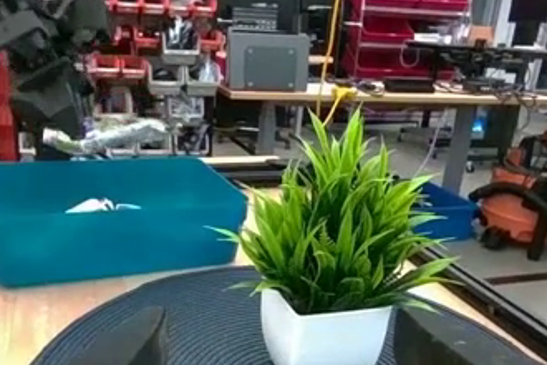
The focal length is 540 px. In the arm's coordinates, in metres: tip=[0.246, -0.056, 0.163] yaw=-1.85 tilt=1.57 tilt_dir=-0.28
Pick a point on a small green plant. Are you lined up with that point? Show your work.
Small green plant: pixel (337, 249)
Spot straight below the gripper: below the picture
Offset right in the picture ~ 0.053 m
Offset up in the picture ~ 0.195 m
Picture right, in the arm's axes = (cos(yaw), sin(yaw)) = (cos(-1.85), sin(-1.85)) = (-0.276, -0.961)
Picture up, in the arm's axes = (-sin(yaw), cos(yaw)) = (0.961, -0.276)
Move = offset right * picture right + offset up * picture up = 0.053 * (-0.276, -0.961) + 0.195 * (0.961, -0.276) = (0.173, -0.105) m
Target = tip + move = (0.246, -0.056) + (0.173, -0.105) = (0.419, -0.161) m
Distance to move = sqrt(0.173**2 + (-0.105)**2) = 0.202 m
Lined up (within 0.02 m)? 0.202 >= 0.02, so no
